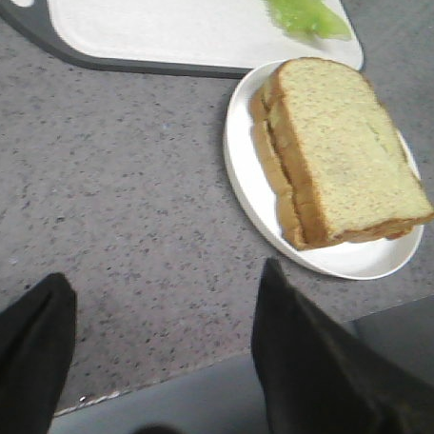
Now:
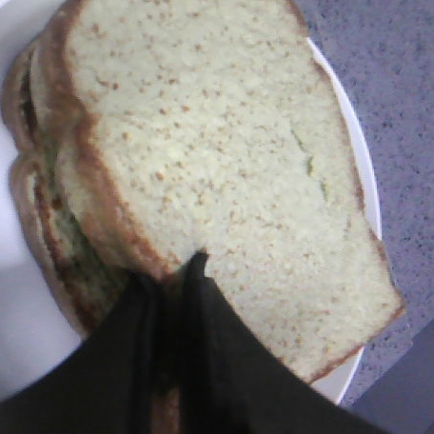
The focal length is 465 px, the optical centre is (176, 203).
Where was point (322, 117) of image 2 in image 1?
[382, 121]
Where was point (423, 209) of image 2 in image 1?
out of view
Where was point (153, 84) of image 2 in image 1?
[306, 91]
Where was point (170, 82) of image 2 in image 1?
[313, 92]
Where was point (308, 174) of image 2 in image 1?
[377, 140]
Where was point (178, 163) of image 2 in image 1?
[321, 119]
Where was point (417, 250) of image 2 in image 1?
out of view
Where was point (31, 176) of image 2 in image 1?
[264, 125]
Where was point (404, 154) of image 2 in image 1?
out of view
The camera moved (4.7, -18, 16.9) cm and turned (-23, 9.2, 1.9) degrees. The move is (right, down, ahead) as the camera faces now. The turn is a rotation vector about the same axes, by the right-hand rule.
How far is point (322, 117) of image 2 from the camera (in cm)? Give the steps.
Match in image 1: (382, 121)
Lens distortion: small
Corrected for the turn = (382, 121) rotated by (23, -9.2, -1.9) degrees = (317, -93)
Disparity in y = -93 - 117 = -210 px
Pixels from centre = -93 - 203 = -296 px
Depth = (focal length * move down - pixels from centre * move ahead) / disparity = (465 * (-18) - (-296) * 16.9) / (-210) = (-8370 - (-5002.4)) / (-210) = -3367.6 / (-210) = 16.0 cm
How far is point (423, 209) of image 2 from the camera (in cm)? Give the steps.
Match in image 1: out of view, so can't triangulate
Estimated depth ~ 26.1 cm
